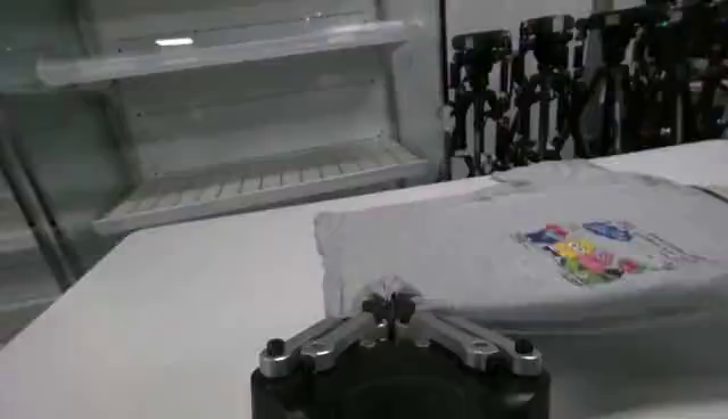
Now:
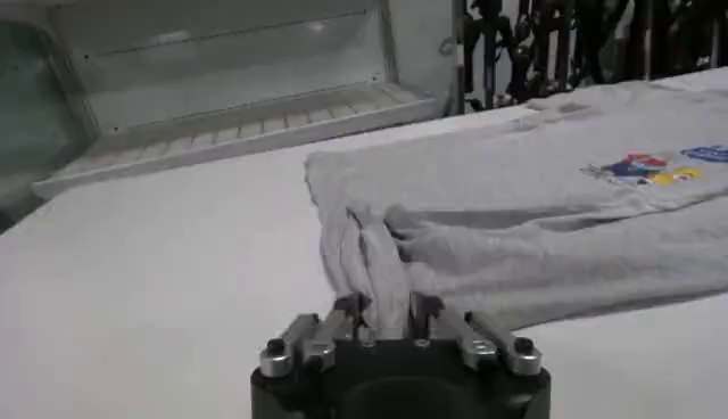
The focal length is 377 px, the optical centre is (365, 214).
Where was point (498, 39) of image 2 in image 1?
[486, 108]
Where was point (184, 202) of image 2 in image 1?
[223, 247]
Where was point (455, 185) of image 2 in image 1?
[419, 244]
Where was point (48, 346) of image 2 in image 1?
[145, 343]
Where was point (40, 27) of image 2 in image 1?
[107, 94]
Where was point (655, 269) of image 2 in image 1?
[524, 309]
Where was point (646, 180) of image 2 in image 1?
[550, 247]
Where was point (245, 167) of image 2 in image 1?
[268, 221]
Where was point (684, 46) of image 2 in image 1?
[649, 117]
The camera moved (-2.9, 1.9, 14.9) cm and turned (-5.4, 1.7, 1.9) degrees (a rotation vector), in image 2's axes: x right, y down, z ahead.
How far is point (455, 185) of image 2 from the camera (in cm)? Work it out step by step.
Same point in image 1: (419, 244)
Lens distortion: small
Without the rotation = (419, 244) rotated by (5.4, -1.7, -1.9) degrees = (408, 207)
Shift in x = 408 − 455 = -47 px
Pixels from centre = 408 − 365 = 43 px
Depth = (focal length × move right − pixels from centre × move ahead) / shift = (377 × (-2.9) − 43 × 14.9) / (-47) = (-1093.3 − 640.7) / (-47) = -1734 / (-47) = 36.9 cm
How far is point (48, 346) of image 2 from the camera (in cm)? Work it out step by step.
Same point in image 1: (145, 343)
Lens distortion: small
Without the rotation = (145, 343) rotated by (5.4, -1.7, -1.9) degrees = (140, 314)
Shift in x = 140 − 48 = 92 px
Pixels from centre = 140 − 365 = -225 px
Depth = (focal length × move right − pixels from centre × move ahead) / shift = (377 × (-2.9) − (-225) × 14.9) / 92 = (-1093.3 − (-3352.5)) / 92 = 2259.2 / 92 = 24.6 cm
